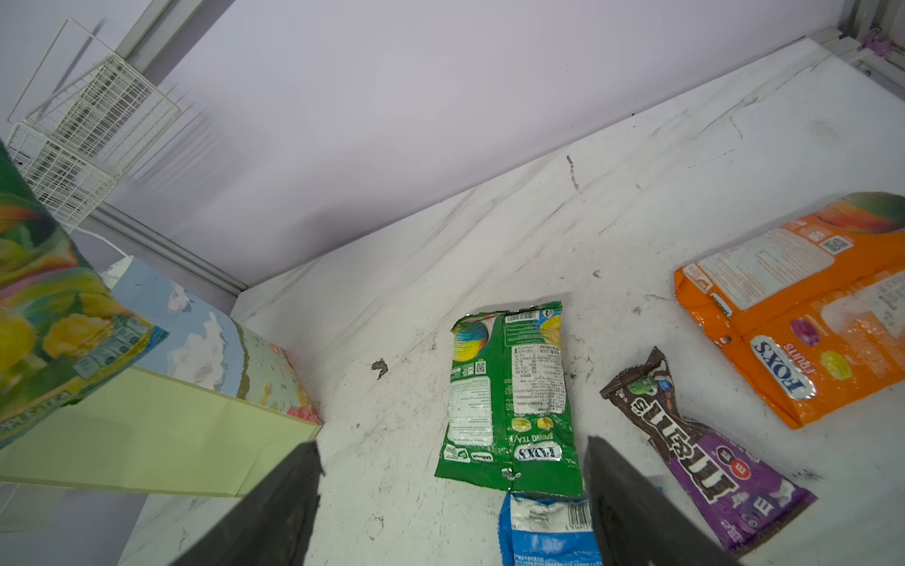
Input: In OpenGL-style texture coordinates with v = 0 at the bottom of the image, which has the smaller v, the orange packet at pixel <796, 299> or the green packet at pixel <507, 449>?
Output: the green packet
Input: Suppose the image is cut in two down the middle and only the left piece is saved. Is the dark bar wrapper in the saved piece?
Output: no
Input: Pulling the orange packet at pixel <796, 299> toward the side edge of the photo it's closest to: left or right?
Output: right
Input: If something is placed just right of the green packet at pixel <507, 449> in the picture, is it on the side of the green packet at pixel <507, 449> that faces the dark bar wrapper?
Output: yes
Input: If the image is cropped to the columns between its right edge and the orange packet at pixel <796, 299>'s center, is the green packet at pixel <507, 449>'s center inside the crop?
Output: no
